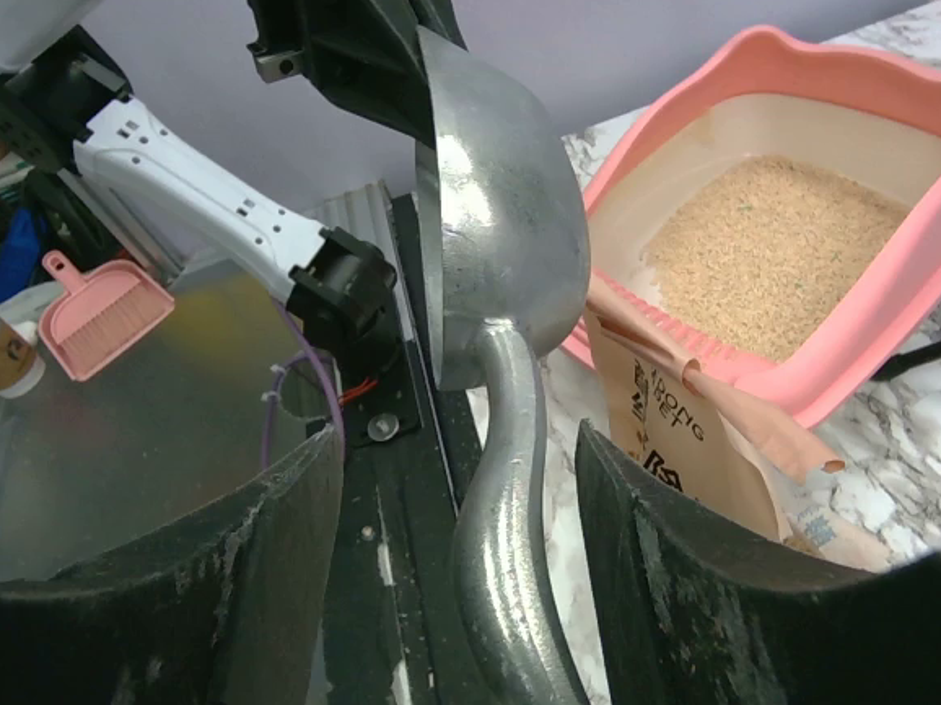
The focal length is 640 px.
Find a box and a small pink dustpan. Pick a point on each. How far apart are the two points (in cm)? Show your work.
Box: at (871, 332), depth ≈ 42.6 cm
Small pink dustpan: at (106, 308), depth ≈ 78.6 cm
Offset across the image ≈ 73.1 cm
Depth offset = 78.6 - 42.6 = 36.0 cm
Distance = √(offset across the image² + depth offset²) = √(73.1² + 36.0²) = 81.5 cm
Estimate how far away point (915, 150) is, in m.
0.552
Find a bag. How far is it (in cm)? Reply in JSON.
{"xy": [676, 438], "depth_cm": 27.0}
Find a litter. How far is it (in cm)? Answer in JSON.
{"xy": [790, 251], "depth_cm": 58.7}
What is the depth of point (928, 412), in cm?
48.3
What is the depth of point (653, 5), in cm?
73.4
